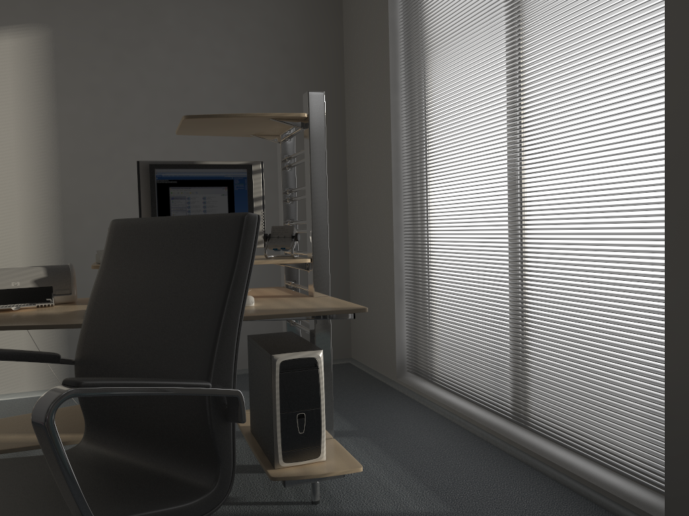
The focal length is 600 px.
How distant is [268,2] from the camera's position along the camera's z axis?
420 centimetres

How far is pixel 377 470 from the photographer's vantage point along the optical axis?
2.47m

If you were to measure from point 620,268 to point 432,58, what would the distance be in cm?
176

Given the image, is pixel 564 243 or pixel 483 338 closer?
pixel 564 243

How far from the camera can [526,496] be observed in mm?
2208

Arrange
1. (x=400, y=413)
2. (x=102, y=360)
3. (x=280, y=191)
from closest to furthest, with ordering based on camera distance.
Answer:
(x=102, y=360), (x=280, y=191), (x=400, y=413)

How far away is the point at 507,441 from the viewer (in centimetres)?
267

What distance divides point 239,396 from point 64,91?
131 inches

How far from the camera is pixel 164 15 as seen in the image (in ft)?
13.0

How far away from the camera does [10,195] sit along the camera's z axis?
370 centimetres

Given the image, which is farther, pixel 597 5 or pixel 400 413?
pixel 400 413

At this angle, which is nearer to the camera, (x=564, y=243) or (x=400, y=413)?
(x=564, y=243)

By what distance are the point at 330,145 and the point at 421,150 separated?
3.11ft

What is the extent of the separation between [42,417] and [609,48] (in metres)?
2.12

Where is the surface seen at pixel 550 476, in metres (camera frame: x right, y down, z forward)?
(0.81, 0.87, 2.36)

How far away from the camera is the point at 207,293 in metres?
1.24

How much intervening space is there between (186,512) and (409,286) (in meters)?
2.66

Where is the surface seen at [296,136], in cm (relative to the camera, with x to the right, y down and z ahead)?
(-35, -88, 431)

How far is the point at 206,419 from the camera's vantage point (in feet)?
3.85

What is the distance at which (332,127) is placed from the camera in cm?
440

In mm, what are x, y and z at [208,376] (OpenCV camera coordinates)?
(-266, 233, 1170)

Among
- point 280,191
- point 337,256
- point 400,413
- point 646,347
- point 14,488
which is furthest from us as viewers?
point 337,256

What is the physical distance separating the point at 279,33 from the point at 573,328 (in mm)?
2993
